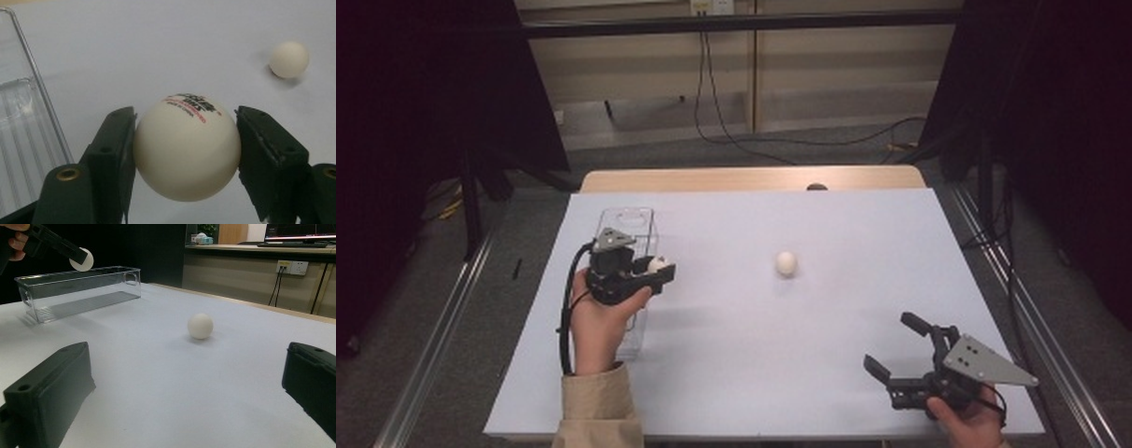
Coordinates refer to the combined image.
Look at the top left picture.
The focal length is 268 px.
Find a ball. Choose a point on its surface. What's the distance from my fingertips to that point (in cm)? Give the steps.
Where the fingertips would meet: at (182, 129), depth ≈ 11.4 cm
Ball: at (186, 148), depth ≈ 7.3 cm
Forward = object depth − fingertip depth = 7.3 − 11.4 = -4.1 cm
Right of the fingertips ≈ -0.2 cm
Down from the fingertips ≈ 0.2 cm
Total distance = √(forward² + right² + down²) = √((-4.1)² + (-0.2)² + 0.2²) = 4.1 cm
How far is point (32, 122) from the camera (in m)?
0.224
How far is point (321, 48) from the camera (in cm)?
34.6
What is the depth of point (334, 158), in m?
0.248
